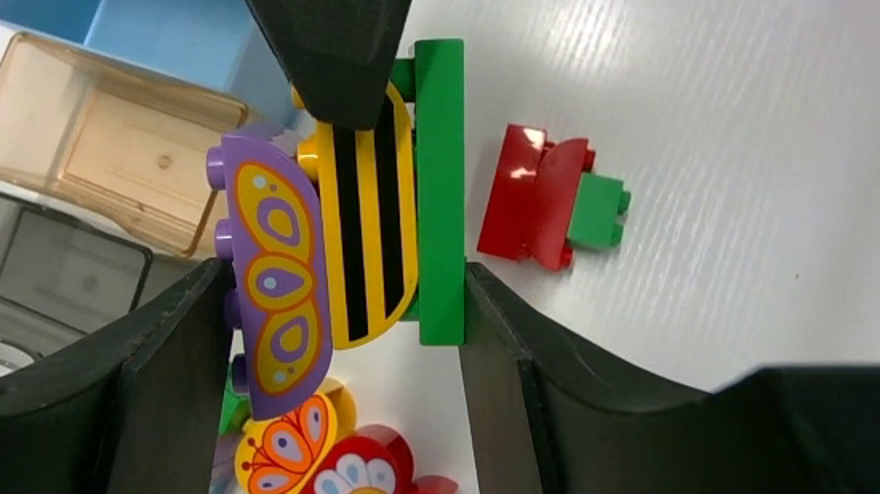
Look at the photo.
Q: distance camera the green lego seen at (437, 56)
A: 12.5 cm
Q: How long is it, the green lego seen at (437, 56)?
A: 6.4 cm
